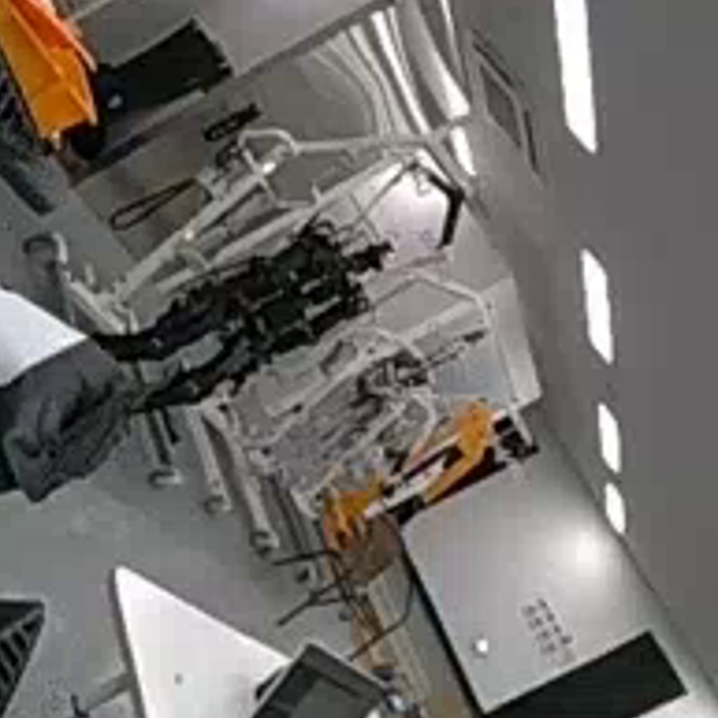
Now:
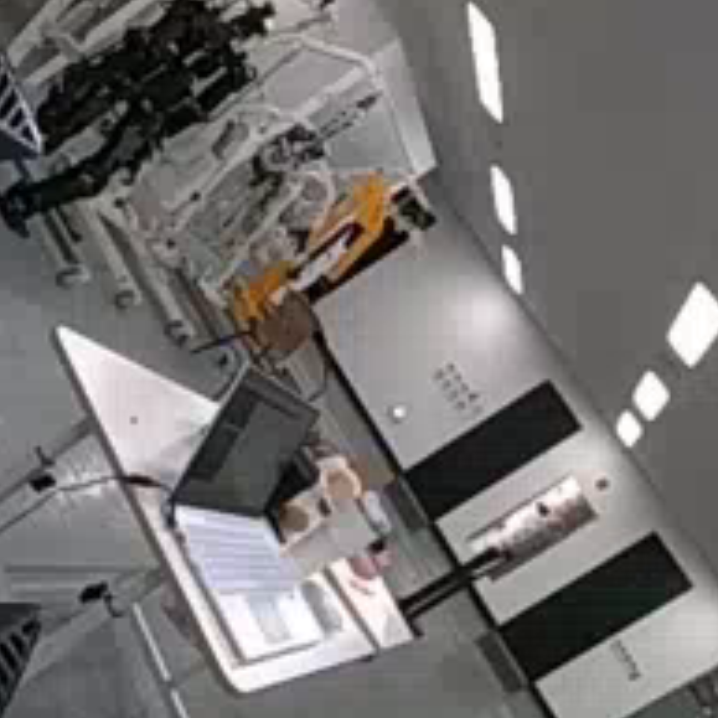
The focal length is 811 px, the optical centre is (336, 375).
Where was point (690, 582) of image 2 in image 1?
out of view
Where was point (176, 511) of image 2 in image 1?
out of view
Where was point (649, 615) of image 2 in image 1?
out of view
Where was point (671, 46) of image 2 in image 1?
out of view
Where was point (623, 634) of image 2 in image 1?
out of view
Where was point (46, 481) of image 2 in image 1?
out of view
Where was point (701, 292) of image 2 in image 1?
out of view
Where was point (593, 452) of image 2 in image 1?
out of view
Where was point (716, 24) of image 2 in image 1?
out of view
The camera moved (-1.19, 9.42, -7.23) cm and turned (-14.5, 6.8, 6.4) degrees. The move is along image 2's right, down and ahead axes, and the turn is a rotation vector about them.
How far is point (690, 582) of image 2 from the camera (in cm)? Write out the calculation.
In image 1: out of view, so can't triangulate
Estimated depth ≈ 864.6 cm
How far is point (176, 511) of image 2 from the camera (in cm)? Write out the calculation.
In image 1: out of view, so can't triangulate
Estimated depth ≈ 113.3 cm
